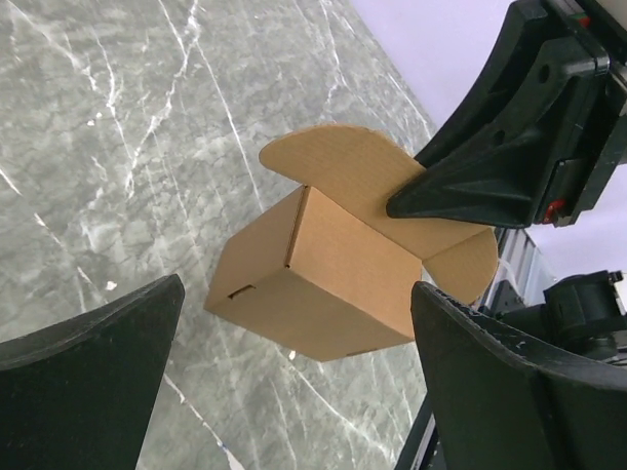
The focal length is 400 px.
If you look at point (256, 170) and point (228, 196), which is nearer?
point (228, 196)

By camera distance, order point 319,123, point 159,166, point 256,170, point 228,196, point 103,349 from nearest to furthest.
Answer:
point 103,349 → point 159,166 → point 228,196 → point 256,170 → point 319,123

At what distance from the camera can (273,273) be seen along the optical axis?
0.729ft

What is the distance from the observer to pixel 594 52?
0.150m

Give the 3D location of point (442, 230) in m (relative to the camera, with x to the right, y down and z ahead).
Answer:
(0.082, -0.003, 0.254)

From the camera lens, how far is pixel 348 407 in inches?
12.90

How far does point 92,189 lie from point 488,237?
0.853ft

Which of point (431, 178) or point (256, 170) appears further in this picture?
point (256, 170)

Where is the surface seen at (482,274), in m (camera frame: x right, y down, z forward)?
(0.111, 0.026, 0.263)

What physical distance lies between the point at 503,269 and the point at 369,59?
38.5cm

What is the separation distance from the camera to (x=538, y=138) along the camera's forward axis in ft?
0.594

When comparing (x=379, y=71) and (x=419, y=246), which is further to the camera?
(x=379, y=71)

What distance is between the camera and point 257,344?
0.978ft

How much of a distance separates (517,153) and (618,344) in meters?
0.349

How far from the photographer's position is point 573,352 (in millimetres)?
436

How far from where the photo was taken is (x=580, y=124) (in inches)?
6.65

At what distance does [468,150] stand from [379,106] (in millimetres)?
403

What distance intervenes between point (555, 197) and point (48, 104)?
31.8 cm

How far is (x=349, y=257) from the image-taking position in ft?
0.795

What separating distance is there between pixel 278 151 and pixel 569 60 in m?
0.134

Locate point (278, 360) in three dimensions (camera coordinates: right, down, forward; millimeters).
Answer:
(-27, 96, 304)

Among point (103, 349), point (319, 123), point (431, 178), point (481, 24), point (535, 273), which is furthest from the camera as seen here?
point (535, 273)

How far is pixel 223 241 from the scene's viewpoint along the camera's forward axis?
31.6cm
